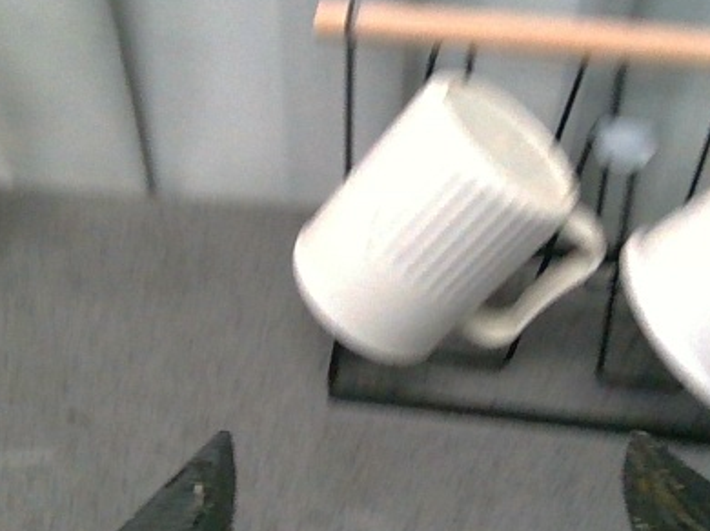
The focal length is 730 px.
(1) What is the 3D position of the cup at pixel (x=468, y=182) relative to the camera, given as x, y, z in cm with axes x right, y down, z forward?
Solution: [3.9, -3.6, 25.3]
